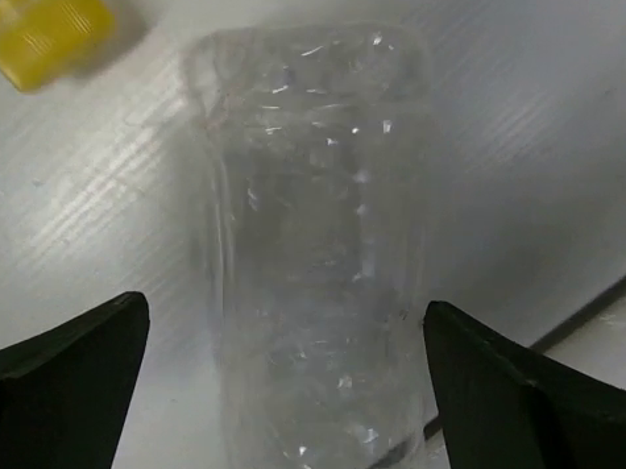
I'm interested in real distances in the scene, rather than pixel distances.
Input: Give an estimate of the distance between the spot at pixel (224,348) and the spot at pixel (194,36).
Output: roughly 10.5 centimetres
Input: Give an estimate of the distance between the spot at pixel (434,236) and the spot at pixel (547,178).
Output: roughly 4.2 centimetres
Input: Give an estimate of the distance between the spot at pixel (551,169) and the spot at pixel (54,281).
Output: roughly 17.2 centimetres
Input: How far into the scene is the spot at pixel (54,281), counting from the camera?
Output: roughly 17.5 centimetres
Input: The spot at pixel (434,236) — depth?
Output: roughly 17.9 centimetres
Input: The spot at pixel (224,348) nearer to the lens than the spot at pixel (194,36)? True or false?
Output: false
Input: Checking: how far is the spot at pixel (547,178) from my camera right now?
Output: roughly 17.5 centimetres
